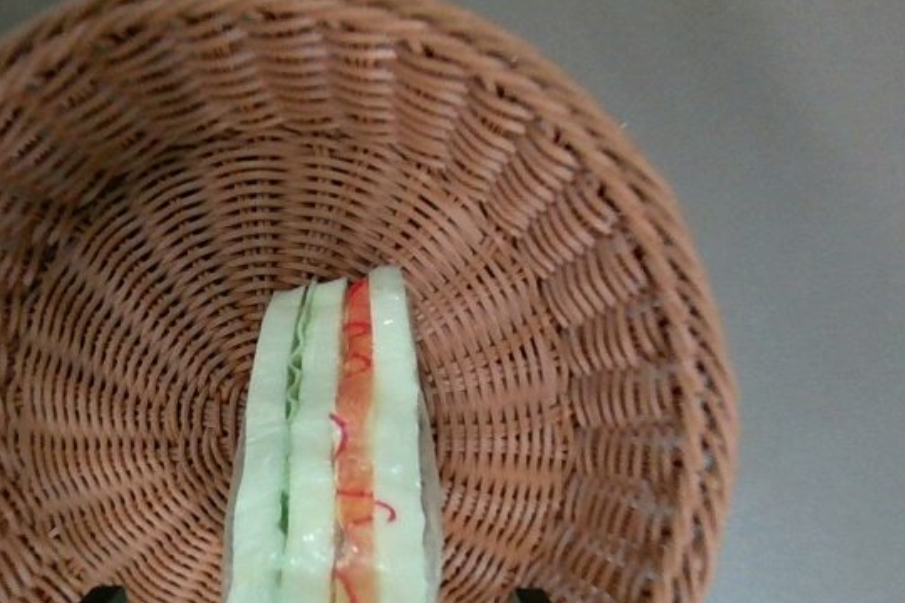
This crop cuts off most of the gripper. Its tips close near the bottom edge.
In the camera picture, the vertical way to aim at the basket @ [49, 330] is up.
With respect to the fingers, the basket @ [49, 330] is located on the left.
The along-axis distance from the fingertips to the basket @ [49, 330] works out to 10 cm.
